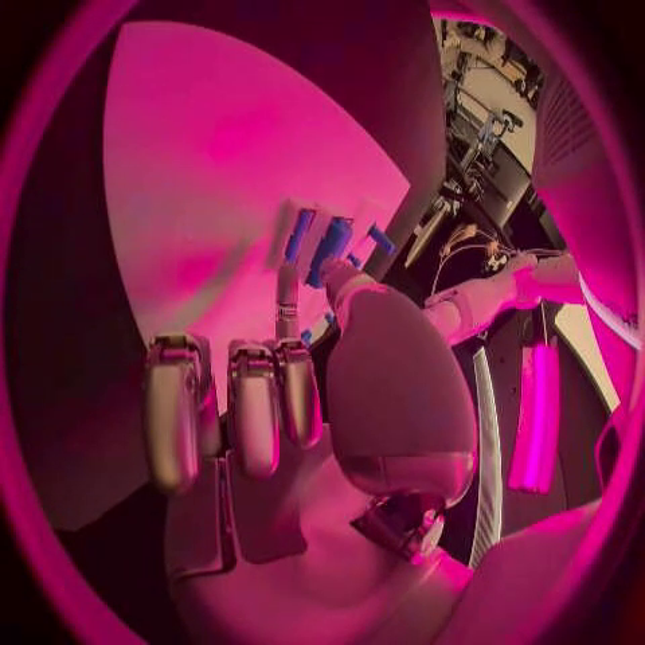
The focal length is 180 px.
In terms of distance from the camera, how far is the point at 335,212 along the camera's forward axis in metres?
0.145

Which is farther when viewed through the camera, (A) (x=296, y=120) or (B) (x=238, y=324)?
(B) (x=238, y=324)

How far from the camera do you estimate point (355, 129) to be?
4.48 inches

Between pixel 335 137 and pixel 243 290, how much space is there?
125 millimetres

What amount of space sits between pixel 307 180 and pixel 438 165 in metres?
0.452

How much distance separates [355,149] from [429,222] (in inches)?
68.44

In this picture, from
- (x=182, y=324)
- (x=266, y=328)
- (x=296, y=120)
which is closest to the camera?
(x=296, y=120)

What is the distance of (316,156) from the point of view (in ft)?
0.361

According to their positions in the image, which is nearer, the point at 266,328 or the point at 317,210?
the point at 317,210

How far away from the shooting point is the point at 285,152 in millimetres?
92

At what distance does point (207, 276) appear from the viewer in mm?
109

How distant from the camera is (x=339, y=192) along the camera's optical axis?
156mm

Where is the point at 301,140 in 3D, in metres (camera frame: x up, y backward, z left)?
(0.093, -0.093, 0.010)

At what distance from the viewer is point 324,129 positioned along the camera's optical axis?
0.320 ft

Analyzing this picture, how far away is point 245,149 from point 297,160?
0.130ft

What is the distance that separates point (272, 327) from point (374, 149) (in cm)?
20.5

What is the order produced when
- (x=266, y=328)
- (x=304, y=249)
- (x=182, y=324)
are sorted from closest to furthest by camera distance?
1. (x=182, y=324)
2. (x=304, y=249)
3. (x=266, y=328)

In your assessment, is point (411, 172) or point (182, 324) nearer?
point (182, 324)

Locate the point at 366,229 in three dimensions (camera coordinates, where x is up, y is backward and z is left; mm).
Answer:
(112, -252, -72)

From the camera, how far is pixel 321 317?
15.65 inches

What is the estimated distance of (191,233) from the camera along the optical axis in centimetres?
8.2

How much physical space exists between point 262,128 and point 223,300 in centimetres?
10.5

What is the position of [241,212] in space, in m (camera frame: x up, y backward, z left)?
(0.055, -0.099, 0.048)
